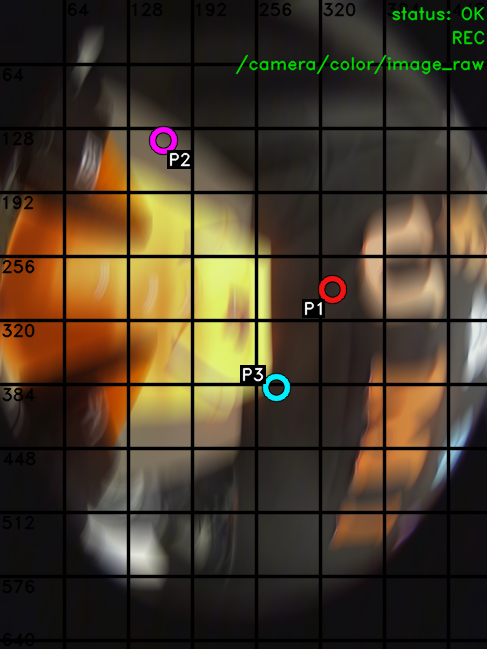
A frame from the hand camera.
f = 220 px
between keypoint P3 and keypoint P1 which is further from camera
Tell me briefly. Keypoint P3 is further.
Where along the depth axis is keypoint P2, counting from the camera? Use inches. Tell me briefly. Close to 7.3 inches.
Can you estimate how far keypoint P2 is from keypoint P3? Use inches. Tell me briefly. They're about 27.6 inches apart.
